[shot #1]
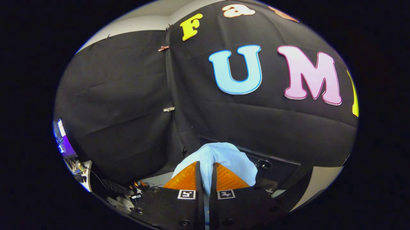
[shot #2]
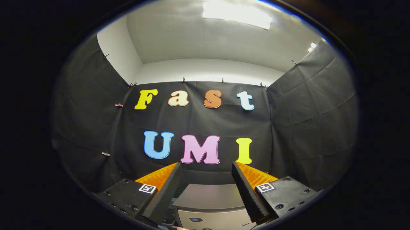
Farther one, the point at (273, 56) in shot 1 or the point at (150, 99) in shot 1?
point at (150, 99) in shot 1
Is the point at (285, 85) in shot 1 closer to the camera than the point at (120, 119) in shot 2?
yes
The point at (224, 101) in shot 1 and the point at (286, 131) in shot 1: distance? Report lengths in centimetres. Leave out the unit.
42.5
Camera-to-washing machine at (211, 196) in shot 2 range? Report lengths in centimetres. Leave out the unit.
36.4
